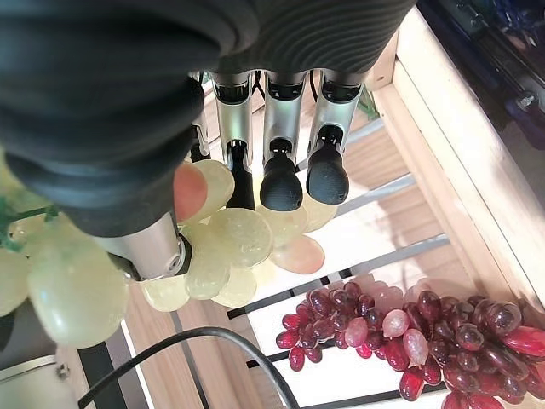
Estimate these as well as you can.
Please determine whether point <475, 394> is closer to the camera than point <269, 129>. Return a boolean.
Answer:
False
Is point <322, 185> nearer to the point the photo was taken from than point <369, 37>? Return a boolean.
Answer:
False
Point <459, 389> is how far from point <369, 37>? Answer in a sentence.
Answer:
I get 10.3 inches.
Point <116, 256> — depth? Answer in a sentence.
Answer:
The depth is 2.7 inches.
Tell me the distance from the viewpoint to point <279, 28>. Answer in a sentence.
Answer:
The depth is 2.4 inches.
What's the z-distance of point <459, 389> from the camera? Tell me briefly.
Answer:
Looks like 8.2 inches.
